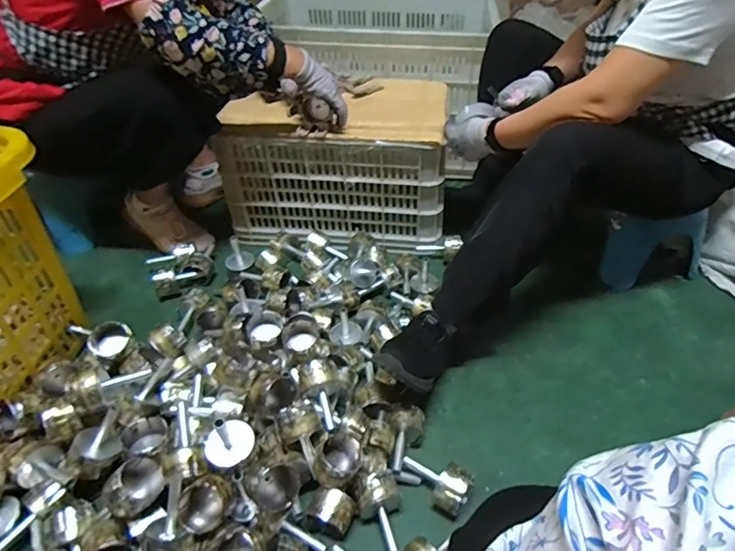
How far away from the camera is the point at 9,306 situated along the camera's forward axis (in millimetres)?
802

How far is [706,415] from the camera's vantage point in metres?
0.80

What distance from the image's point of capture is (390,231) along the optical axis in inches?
45.38

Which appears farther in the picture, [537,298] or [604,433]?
[537,298]

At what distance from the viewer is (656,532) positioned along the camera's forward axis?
0.18 metres

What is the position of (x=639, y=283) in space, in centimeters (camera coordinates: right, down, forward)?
(61.7, 1.8, 103.3)

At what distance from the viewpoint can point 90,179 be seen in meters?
1.15

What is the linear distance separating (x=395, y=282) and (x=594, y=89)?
523 mm

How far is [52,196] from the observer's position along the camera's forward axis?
1.16 meters

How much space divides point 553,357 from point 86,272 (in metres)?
0.99

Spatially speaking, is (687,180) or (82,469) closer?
(82,469)

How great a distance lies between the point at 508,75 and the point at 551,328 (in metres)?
0.61

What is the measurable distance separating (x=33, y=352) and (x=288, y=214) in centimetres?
55.0

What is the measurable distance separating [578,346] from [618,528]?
80.8cm

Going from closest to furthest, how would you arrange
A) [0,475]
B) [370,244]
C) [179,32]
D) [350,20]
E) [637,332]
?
[0,475], [179,32], [637,332], [370,244], [350,20]

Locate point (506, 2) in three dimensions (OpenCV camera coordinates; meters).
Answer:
(0.645, -1.260, 2.161)

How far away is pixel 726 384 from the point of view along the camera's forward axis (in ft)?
2.77

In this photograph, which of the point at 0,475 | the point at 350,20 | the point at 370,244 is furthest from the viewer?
the point at 350,20

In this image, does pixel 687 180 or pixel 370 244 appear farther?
pixel 370 244

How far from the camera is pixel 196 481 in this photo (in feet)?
2.08

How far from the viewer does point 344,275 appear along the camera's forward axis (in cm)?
104.3

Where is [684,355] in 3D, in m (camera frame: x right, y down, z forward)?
(0.631, 0.159, 0.902)

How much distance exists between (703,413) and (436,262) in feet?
2.00
